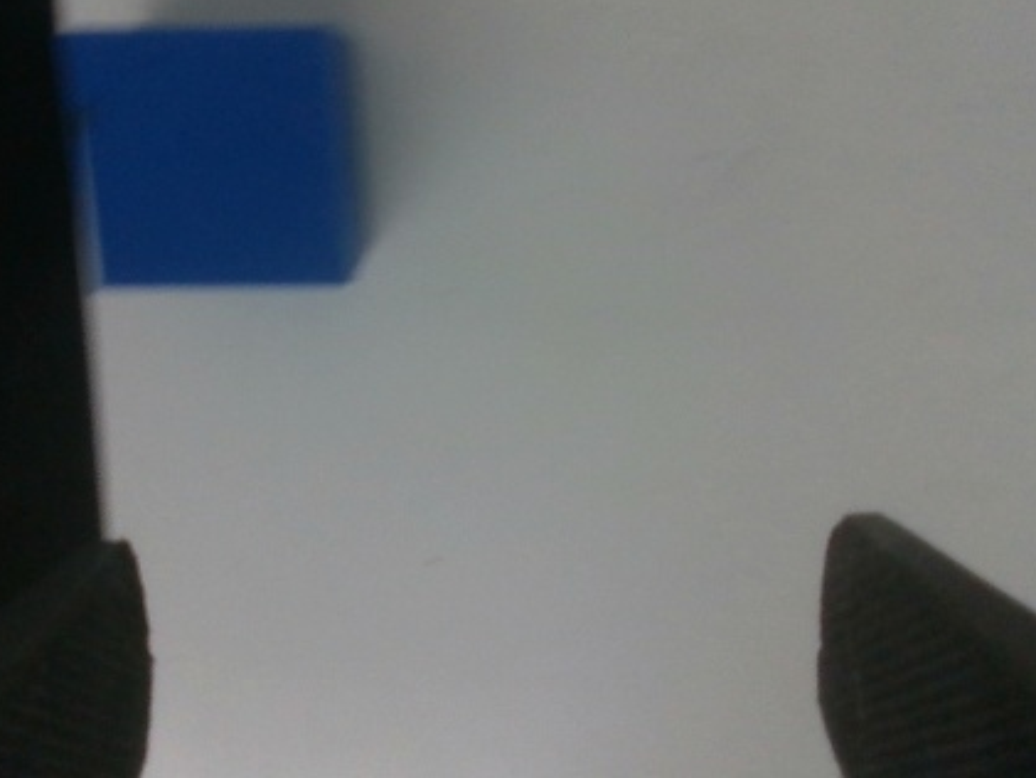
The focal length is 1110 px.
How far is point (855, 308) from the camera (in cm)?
26.8
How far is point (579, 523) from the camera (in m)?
0.28
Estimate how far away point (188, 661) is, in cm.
29.3
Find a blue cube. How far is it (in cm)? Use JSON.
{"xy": [215, 153], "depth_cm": 20.5}
